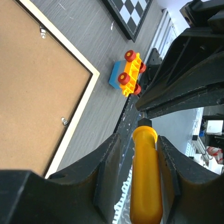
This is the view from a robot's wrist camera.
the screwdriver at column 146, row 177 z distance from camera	108 millimeters
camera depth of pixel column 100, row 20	491 millimeters
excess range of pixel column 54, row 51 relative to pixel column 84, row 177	318 millimeters
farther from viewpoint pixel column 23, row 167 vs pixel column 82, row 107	pixel column 82, row 107
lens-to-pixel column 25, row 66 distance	346 millimeters
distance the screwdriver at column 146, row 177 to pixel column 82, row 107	329 millimeters
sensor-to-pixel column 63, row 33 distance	415 millimeters
